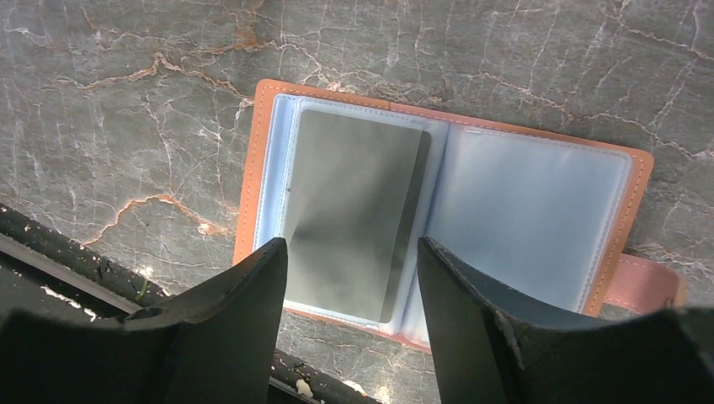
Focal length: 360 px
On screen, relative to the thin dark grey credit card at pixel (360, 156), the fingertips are lower.
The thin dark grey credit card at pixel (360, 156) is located 37mm from the end effector's fingertips.
